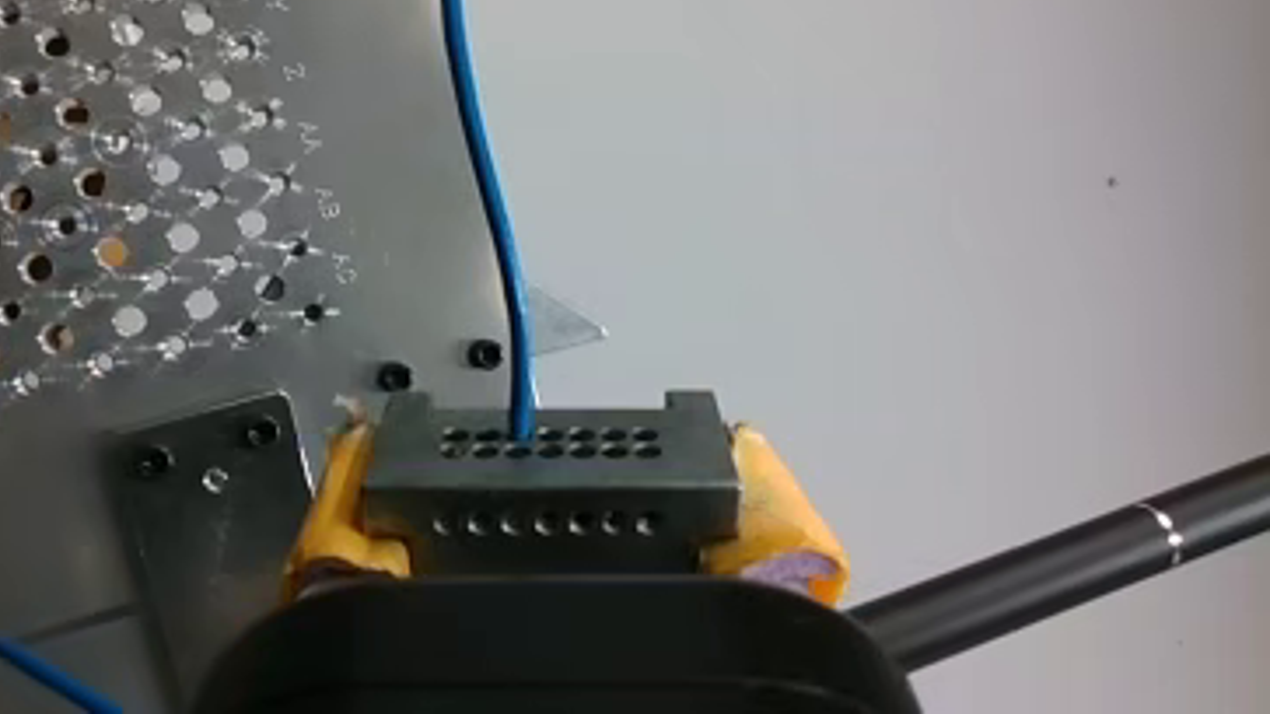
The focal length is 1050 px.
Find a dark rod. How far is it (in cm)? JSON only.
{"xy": [1051, 575], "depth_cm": 42.7}
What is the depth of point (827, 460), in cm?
40.3
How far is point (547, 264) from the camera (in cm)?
36.9
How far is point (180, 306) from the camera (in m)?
0.306
